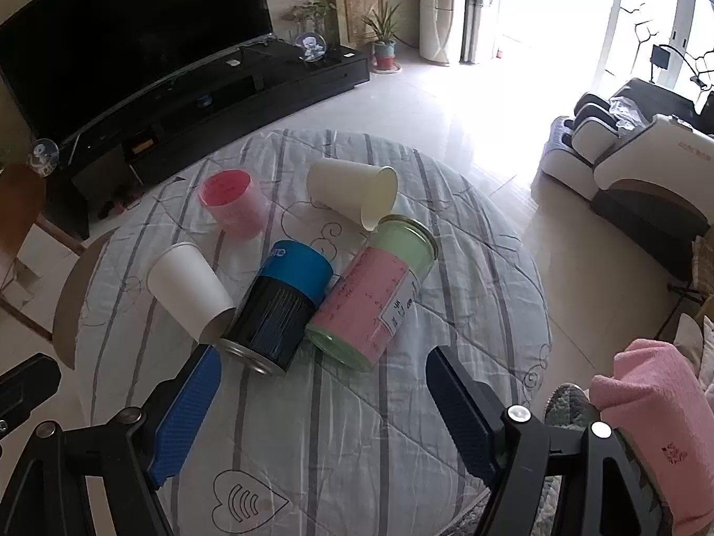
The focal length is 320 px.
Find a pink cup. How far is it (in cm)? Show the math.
Pixel: (230, 195)
Opposite edges: (215, 219), (258, 186)
Size in pixels = √((258 − 215)² + (219 − 186)²) = 54 px
Physical size ≈ 5.9 cm
Depth = focal length × physical size ÷ size in pixels = 320 × 5.9 ÷ 54 = 35.0 cm
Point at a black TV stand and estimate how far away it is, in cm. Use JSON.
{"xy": [233, 95], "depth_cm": 152.1}
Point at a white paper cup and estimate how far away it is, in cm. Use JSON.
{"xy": [183, 282], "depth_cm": 27.9}
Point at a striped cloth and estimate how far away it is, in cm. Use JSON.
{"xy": [326, 471], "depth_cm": 23.0}
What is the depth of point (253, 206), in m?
0.34
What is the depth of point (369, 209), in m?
0.33
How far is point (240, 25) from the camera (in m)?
1.36
